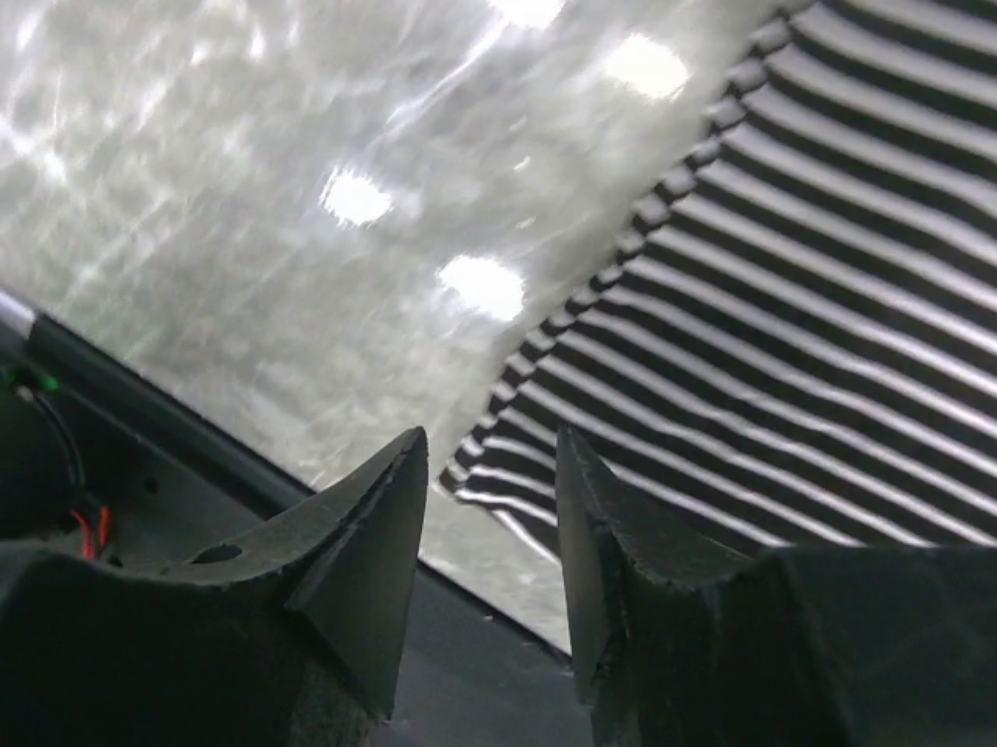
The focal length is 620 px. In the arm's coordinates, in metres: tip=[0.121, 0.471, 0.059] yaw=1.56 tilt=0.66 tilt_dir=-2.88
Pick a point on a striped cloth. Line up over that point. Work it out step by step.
Striped cloth: at (776, 364)
Where the gripper would land: (525, 394)
Gap right in the picture ≈ 0.074 m
Gap up in the picture ≈ 0.013 m
Picture right, in the arm's axes = (cos(yaw), sin(yaw)) = (cos(1.56), sin(1.56)) = (0.011, 1.000)
Picture up, in the arm's axes = (-sin(yaw), cos(yaw)) = (-1.000, 0.011)
Move = gap right * picture right + gap up * picture up = 0.074 * (0.011, 1.000) + 0.013 * (-1.000, 0.011) = (-0.012, 0.074) m
Target = tip + move = (0.121, 0.471) + (-0.012, 0.074) = (0.109, 0.545) m
Length of the move = sqrt((-0.012)^2 + 0.074^2) = 0.075 m
Lined up to begin with (within 0.02 m)? 0.075 >= 0.02, so no
